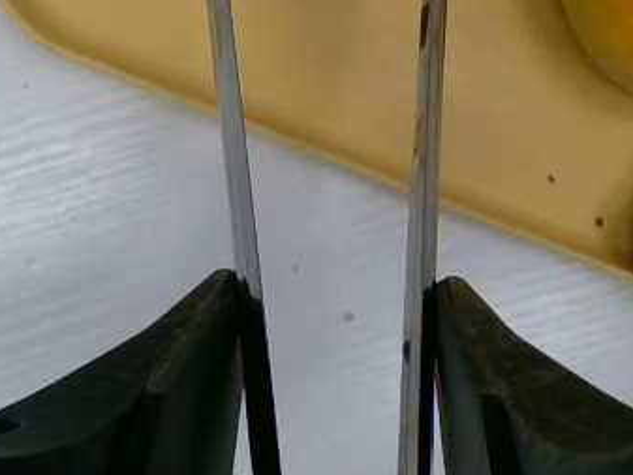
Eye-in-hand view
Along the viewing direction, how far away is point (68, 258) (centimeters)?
Estimated at 23.1 cm.
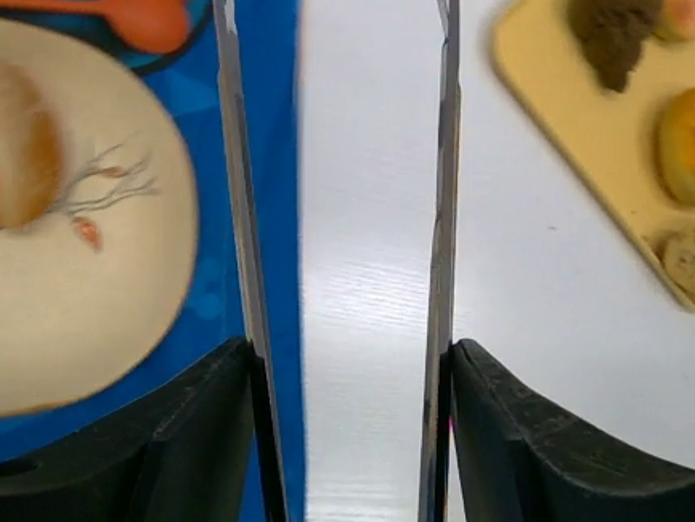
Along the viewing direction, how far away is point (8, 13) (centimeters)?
Estimated at 34.6 cm.
